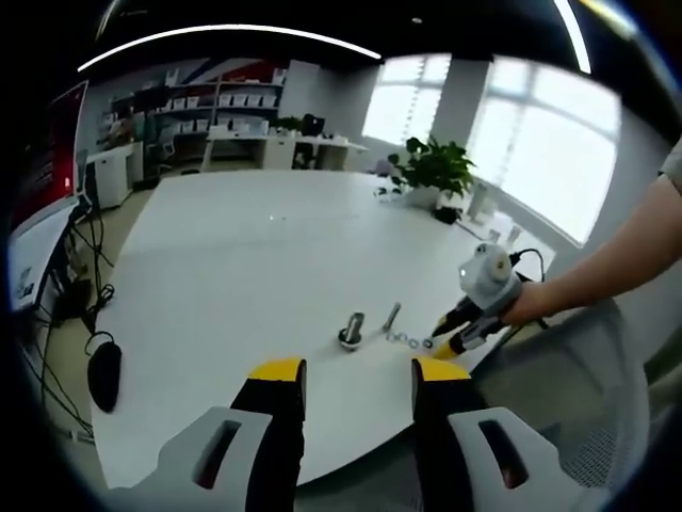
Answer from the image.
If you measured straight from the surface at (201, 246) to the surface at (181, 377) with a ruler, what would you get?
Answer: 31.8cm
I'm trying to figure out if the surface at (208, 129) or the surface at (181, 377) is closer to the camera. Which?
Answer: the surface at (181, 377)
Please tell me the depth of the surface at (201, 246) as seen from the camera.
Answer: 43.2cm
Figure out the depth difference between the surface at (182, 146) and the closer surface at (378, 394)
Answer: 302.4cm
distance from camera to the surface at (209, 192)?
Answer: 68.2cm
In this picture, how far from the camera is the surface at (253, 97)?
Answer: 353.5cm
